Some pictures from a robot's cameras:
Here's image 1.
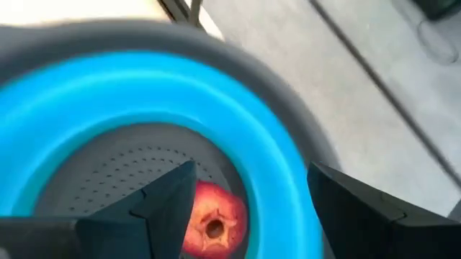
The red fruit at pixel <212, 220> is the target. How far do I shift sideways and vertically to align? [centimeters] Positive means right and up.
(-2.3, -5.7)
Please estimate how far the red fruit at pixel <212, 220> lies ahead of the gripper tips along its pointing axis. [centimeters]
3.1
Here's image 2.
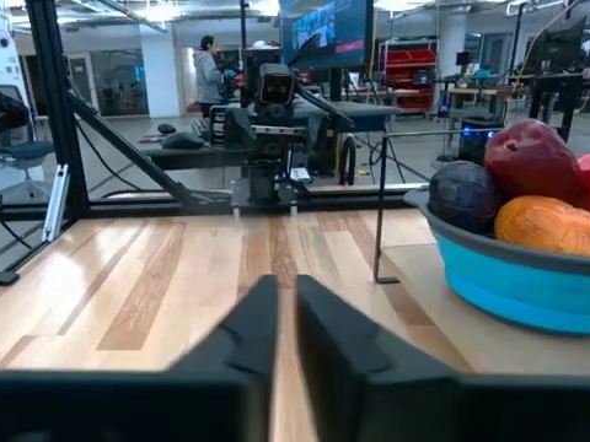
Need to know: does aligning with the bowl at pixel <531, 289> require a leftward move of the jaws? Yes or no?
no
